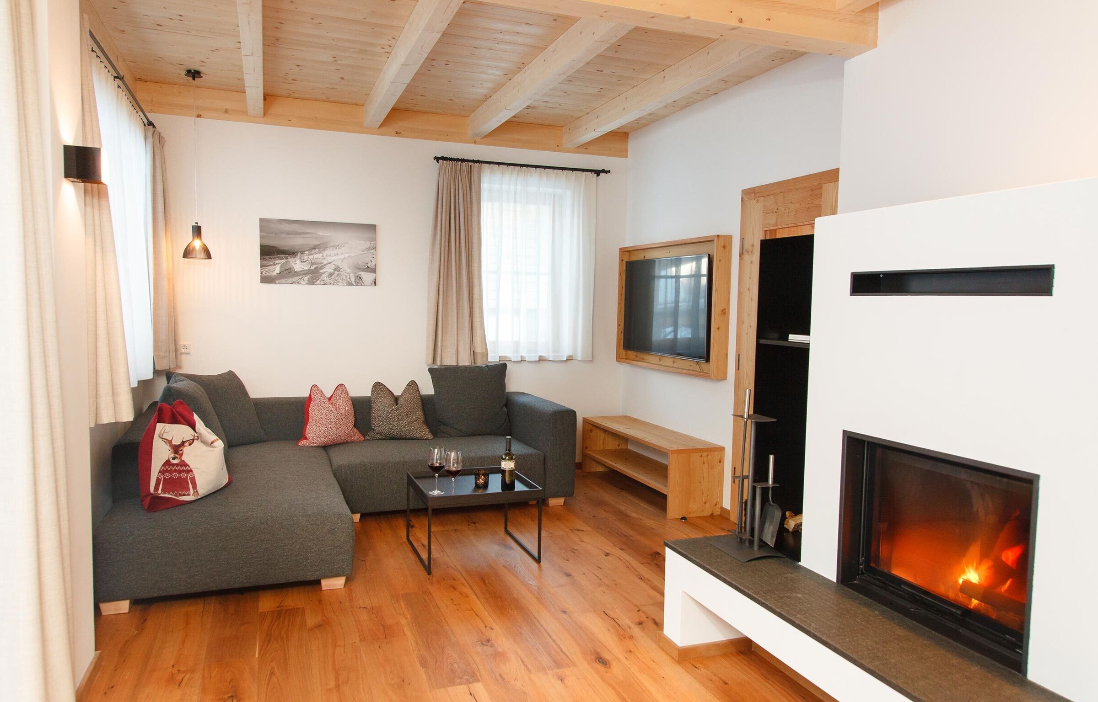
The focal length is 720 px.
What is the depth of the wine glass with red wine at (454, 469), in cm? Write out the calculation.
Edge pixels: (453, 450), (453, 494)
Physical span ≈ 23.3 cm
Span in pixels = 494 - 450 = 44 px
Depth = focal length · physical span / span in pixels = 720 · 23.3 / 44 = 381.3 cm
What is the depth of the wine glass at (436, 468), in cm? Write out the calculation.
Edge pixels: (437, 447), (435, 495)
Physical span ≈ 25.0 cm
Span in pixels = √((437 - 435)² + (495 - 447)²) = 48 px
Depth = focal length · physical span / span in pixels = 720 · 25.0 / 48 = 375.0 cm
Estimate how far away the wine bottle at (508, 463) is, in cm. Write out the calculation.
Edge pixels: (508, 436), (508, 490)
Physical span ≈ 29.2 cm
Span in pixels = 490 - 436 = 54 px
Depth = focal length · physical span / span in pixels = 720 · 29.2 / 54 = 389.3 cm
